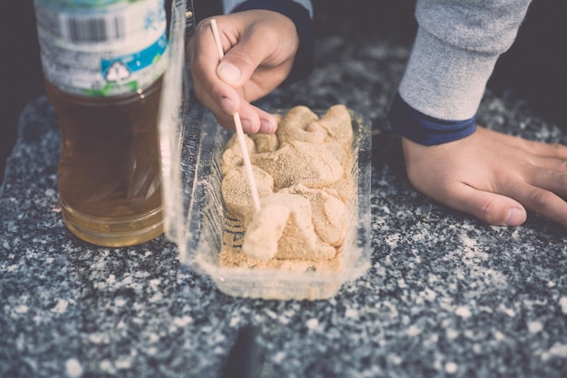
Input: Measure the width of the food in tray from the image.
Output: ~8.6 centimetres.
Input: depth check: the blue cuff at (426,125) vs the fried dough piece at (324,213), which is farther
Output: The blue cuff.
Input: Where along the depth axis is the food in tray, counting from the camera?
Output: ~54.1 centimetres.
